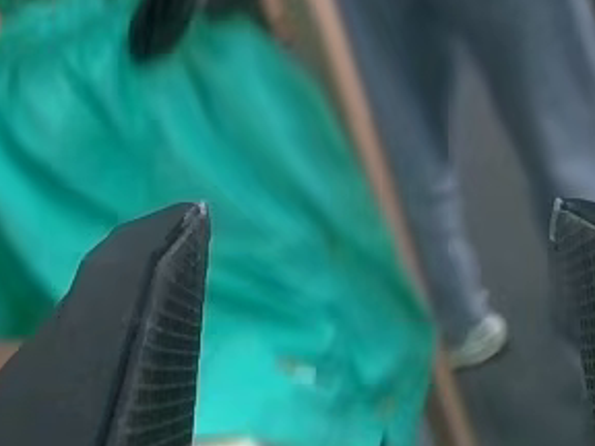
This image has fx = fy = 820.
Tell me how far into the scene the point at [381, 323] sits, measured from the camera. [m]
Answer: 0.44 m
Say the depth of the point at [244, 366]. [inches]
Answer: 17 in
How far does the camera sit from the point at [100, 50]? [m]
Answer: 0.40 m
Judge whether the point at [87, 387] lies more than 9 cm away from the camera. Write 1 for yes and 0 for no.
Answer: 0
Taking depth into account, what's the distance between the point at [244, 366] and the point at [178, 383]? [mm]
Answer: 365 mm
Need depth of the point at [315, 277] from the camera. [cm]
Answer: 44 cm
